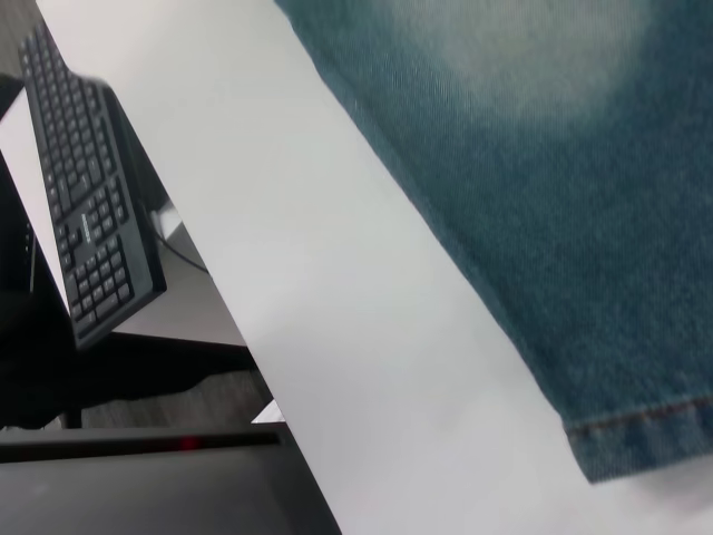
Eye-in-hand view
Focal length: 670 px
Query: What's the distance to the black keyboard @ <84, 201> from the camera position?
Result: Somewhere near 77.0 cm.
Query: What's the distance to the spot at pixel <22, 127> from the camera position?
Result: Somewhere near 94.3 cm.
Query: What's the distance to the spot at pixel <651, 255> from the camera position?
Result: Somewhere near 22.6 cm.
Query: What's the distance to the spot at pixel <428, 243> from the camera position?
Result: Somewhere near 27.9 cm.
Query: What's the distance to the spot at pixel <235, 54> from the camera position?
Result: Somewhere near 36.6 cm.
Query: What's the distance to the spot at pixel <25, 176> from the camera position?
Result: Somewhere near 92.1 cm.
